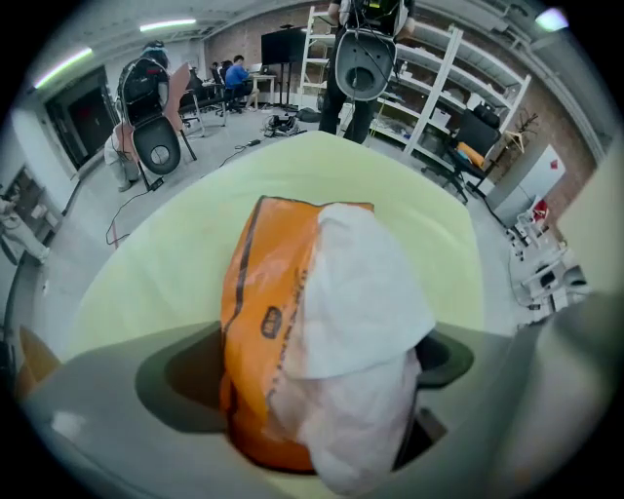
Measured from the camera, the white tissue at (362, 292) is 6.4cm away.
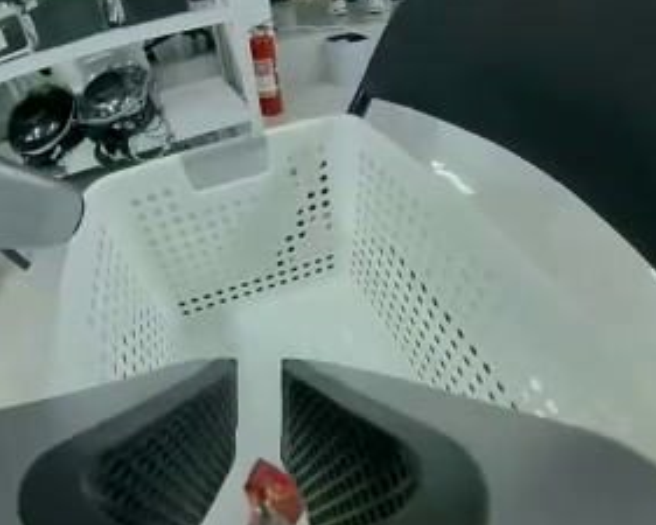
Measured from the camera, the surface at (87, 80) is 119.7cm away.
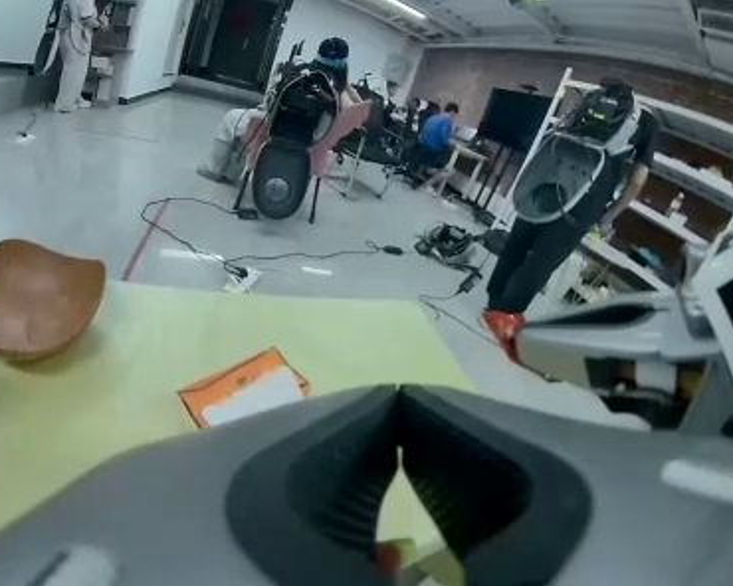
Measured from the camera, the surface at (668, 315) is 12.1cm away.
